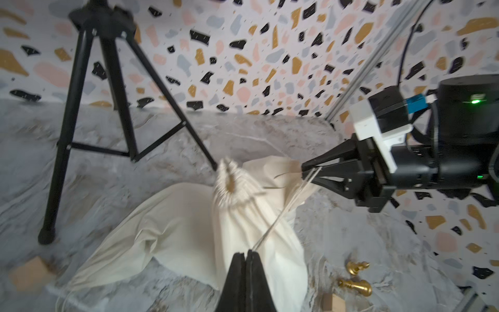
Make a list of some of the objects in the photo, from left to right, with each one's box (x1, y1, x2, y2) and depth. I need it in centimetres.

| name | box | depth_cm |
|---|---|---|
| black tripod | [38, 0, 217, 245] | 20.8 |
| gold chess piece | [338, 279, 372, 297] | 38.9 |
| gold chess piece | [346, 262, 370, 276] | 41.5 |

